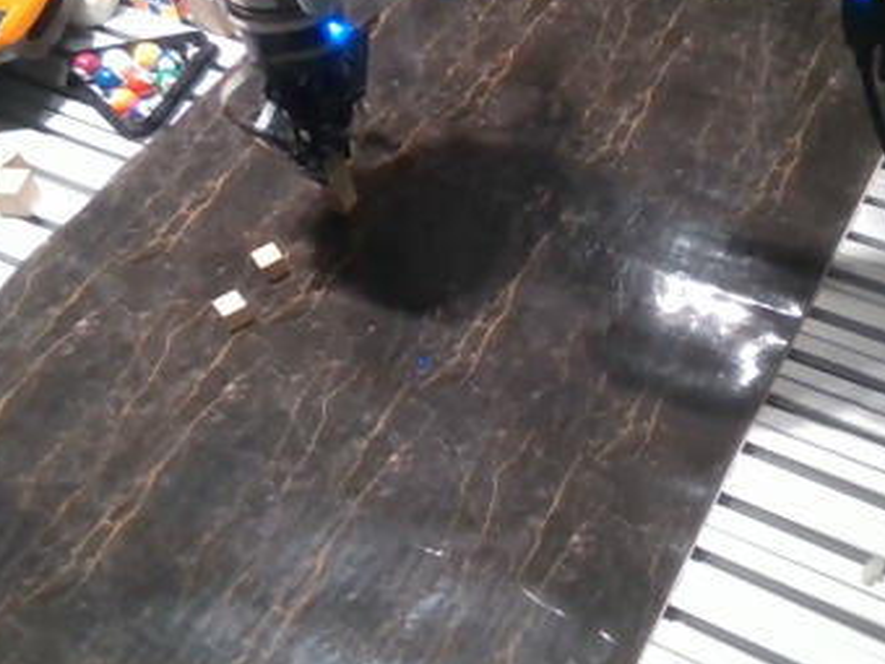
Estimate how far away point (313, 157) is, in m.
0.95
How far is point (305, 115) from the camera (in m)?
0.92
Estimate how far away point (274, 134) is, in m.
0.88
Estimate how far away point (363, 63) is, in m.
0.96
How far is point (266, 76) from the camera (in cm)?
87.7
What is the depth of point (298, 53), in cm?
85.5
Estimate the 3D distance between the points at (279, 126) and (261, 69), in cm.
4.6
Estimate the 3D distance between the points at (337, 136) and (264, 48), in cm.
14.7
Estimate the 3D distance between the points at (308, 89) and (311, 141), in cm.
5.0
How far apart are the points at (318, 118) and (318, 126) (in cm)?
0.7
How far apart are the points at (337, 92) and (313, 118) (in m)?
0.03
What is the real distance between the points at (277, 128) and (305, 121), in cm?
4.6
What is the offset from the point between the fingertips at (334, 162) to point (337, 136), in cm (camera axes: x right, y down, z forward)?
0.3, -2.1, -0.3
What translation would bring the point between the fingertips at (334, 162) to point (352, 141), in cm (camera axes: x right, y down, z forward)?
1.6, -1.7, -0.5
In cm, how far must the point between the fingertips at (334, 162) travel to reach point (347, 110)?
5.3
